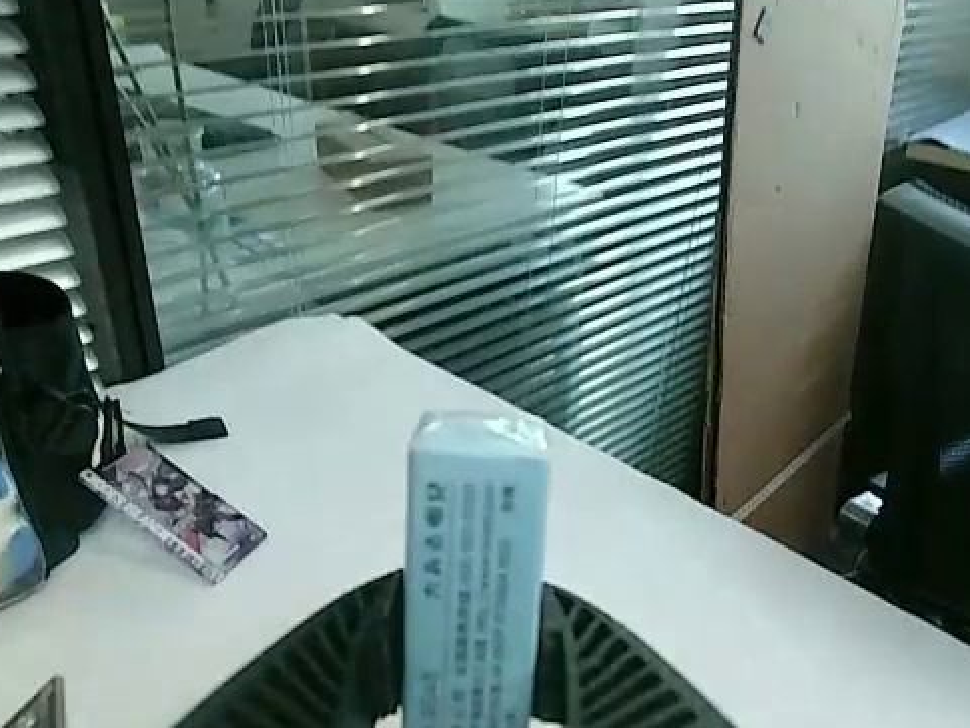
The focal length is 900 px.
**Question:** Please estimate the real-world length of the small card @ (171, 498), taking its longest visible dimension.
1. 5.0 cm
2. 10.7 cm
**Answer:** 2

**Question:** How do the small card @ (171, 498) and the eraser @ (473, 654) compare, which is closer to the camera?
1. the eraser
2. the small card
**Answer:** 1

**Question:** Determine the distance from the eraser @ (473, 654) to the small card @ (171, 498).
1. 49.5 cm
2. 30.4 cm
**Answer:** 1

